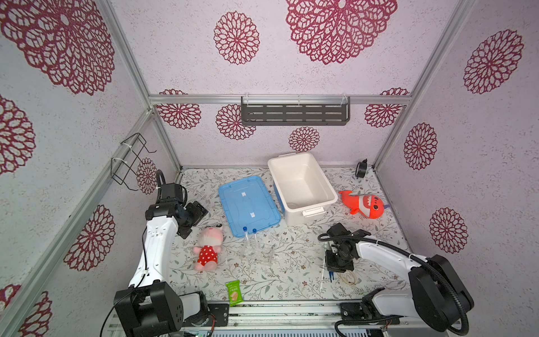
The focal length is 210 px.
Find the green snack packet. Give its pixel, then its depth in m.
(235, 296), 0.786 m
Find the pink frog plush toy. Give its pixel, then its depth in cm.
(209, 248), 85.7 cm
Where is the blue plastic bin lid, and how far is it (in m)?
(248, 207), 1.035 m
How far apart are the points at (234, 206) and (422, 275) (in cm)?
79.7
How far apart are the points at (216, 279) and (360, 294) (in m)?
0.565
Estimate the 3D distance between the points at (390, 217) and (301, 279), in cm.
54.5
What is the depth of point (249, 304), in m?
0.786
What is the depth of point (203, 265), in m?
0.817
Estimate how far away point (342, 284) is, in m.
0.827
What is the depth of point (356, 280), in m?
0.836
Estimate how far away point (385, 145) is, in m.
1.152
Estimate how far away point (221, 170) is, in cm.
122.2
